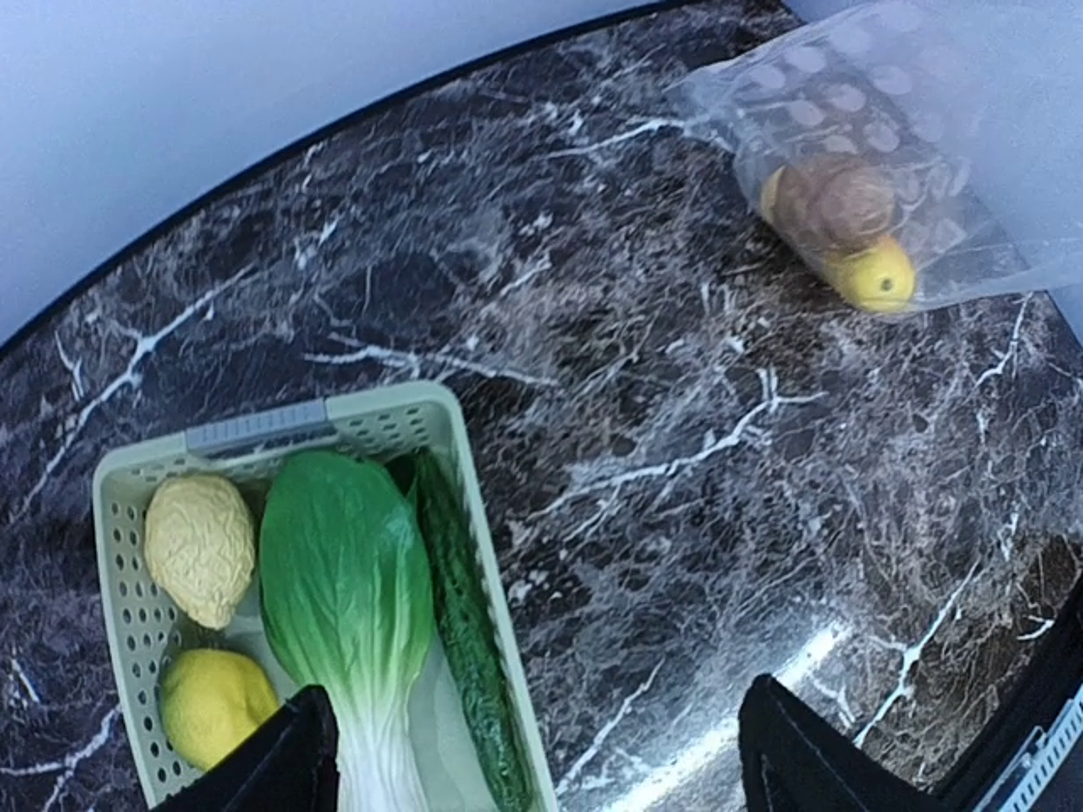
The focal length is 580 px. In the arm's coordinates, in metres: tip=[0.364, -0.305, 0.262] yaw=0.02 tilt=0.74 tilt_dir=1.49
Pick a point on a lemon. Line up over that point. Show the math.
Lemon: at (220, 697)
Where the gripper would land: (506, 642)
Offset right in the image: about -0.147 m
Offset up in the image: about -0.039 m
Image right, in the arm's axes = (cos(yaw), sin(yaw)) = (cos(0.02), sin(0.02)) = (1.000, 0.020)
Image up, in the arm's axes = (-sin(yaw), cos(yaw)) = (-0.020, 1.000)
Move = offset right * image right + offset up * image up = -0.147 * (1.000, 0.020) + (-0.039) * (-0.020, 1.000) = (-0.146, -0.042) m
New position = tip + move = (0.364, -0.305) + (-0.146, -0.042) = (0.218, -0.347) m
Length of the move = sqrt((-0.146)^2 + (-0.042)^2) = 0.152 m
Lined up before moving (within 0.02 m)? 0.152 >= 0.02, so no
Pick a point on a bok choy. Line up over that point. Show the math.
Bok choy: at (344, 565)
Where the gripper would land: (506, 642)
Offset right in the image: about -0.077 m
Offset up in the image: about 0.035 m
Image right, in the arm's axes = (cos(yaw), sin(yaw)) = (cos(0.02), sin(0.02)) = (1.000, 0.020)
Image up, in the arm's axes = (-sin(yaw), cos(yaw)) = (-0.020, 1.000)
Move = offset right * image right + offset up * image up = -0.077 * (1.000, 0.020) + 0.035 * (-0.020, 1.000) = (-0.078, 0.033) m
New position = tip + move = (0.364, -0.305) + (-0.078, 0.033) = (0.286, -0.272) m
Length of the move = sqrt((-0.078)^2 + 0.033^2) = 0.085 m
Lined up before moving (within 0.02 m)? 0.085 >= 0.02, so no
